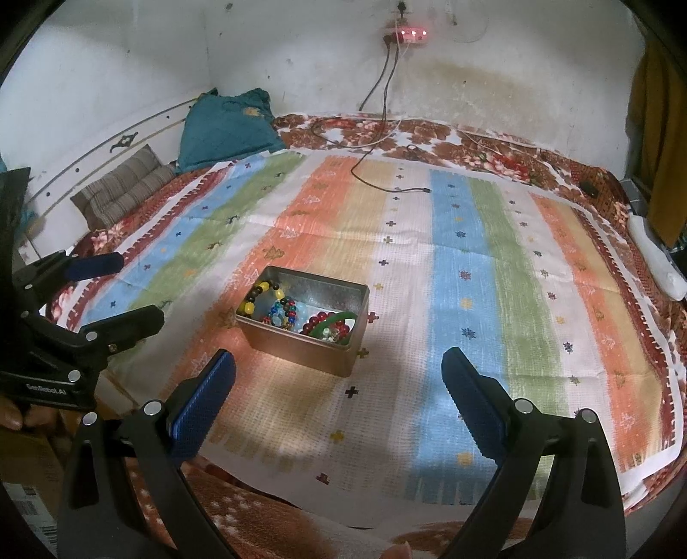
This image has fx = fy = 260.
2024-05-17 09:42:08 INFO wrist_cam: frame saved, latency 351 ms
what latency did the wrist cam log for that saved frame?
the log shows a latency of 351 ms.
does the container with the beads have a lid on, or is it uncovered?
uncovered, no lid on
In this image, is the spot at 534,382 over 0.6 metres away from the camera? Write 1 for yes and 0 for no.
0
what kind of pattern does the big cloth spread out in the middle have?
wide multicolored stripes with little motifs
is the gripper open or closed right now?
it's open
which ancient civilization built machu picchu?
the inca
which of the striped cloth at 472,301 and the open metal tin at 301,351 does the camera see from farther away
striped cloth
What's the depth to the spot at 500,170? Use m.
0.730
